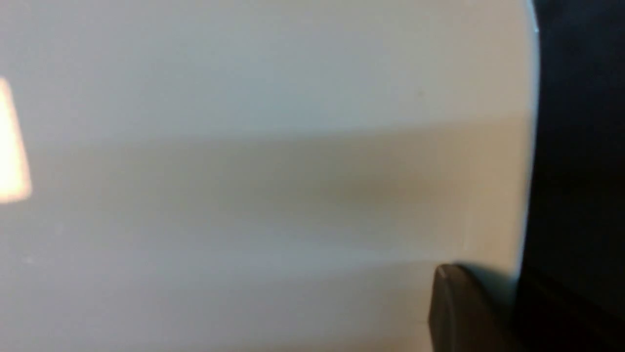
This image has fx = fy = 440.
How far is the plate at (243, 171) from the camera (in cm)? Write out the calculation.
Physical span ≈ 13.5 cm
Edges: (31, 176), (527, 176)
Span in pixels = 527 - 31 = 496 px
Depth = focal length * physical span / span in pixels = 440 * 13.5 / 496 = 12.0 cm
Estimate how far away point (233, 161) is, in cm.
12.0
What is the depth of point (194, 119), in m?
0.118
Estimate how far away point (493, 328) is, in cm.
8.1
